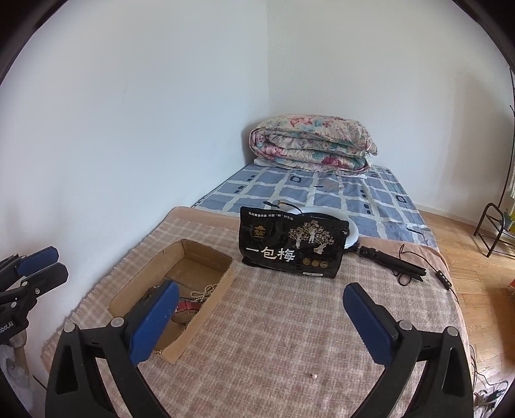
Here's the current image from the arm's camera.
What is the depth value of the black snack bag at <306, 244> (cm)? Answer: 42.3 centimetres or so.
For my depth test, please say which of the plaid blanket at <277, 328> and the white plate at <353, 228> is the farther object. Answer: It would be the white plate.
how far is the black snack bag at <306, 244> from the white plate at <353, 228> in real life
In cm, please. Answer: Roughly 23.8 centimetres.
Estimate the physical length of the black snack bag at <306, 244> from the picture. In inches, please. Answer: About 9.3 inches.
